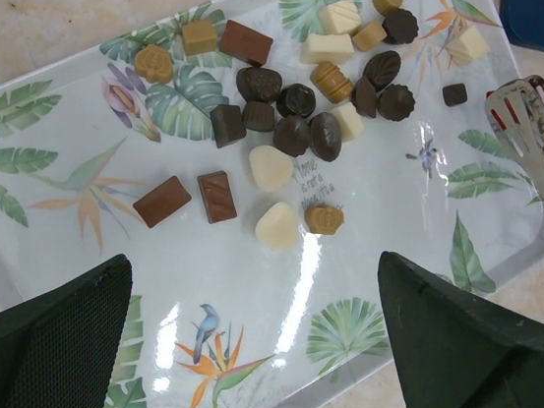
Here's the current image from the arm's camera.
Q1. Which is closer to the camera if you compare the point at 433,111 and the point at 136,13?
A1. The point at 136,13

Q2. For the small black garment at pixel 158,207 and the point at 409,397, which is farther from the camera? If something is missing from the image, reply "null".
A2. null

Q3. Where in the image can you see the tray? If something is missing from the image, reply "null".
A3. 154,308

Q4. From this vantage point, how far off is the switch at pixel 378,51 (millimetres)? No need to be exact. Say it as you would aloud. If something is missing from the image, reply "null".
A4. null

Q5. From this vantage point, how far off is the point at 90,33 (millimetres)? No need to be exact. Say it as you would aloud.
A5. Two hundred ninety-seven millimetres

